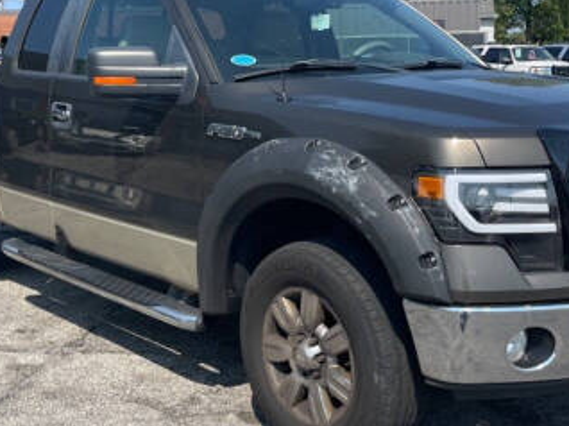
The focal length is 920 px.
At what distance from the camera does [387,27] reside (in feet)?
15.0

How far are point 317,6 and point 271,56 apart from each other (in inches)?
22.8

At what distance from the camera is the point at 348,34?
4434 millimetres

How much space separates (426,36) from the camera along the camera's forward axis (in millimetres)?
4679

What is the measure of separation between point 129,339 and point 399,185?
251 centimetres

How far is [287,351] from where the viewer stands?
141 inches

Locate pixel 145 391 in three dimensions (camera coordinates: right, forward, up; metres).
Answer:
(-0.65, 4.38, -0.83)

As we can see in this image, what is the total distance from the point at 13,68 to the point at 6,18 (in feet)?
145

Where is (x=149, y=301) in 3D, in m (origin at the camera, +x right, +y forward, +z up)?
(-0.61, 4.20, -0.40)

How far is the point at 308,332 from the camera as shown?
137 inches

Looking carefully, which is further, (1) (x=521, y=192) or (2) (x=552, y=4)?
(2) (x=552, y=4)

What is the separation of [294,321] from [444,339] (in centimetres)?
71

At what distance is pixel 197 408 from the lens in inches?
163

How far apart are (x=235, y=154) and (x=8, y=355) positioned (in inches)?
78.5

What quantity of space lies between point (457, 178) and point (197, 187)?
1.32 metres

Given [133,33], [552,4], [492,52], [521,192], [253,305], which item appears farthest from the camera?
[552,4]

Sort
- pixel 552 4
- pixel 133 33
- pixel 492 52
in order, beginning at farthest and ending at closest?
1. pixel 552 4
2. pixel 492 52
3. pixel 133 33

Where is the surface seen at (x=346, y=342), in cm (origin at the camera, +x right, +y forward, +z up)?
(22, 333, -47)

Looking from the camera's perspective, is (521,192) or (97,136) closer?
(521,192)

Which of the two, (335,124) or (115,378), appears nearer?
(335,124)

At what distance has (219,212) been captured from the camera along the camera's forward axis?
372 cm

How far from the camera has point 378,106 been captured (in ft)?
11.1

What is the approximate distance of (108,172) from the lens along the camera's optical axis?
447cm
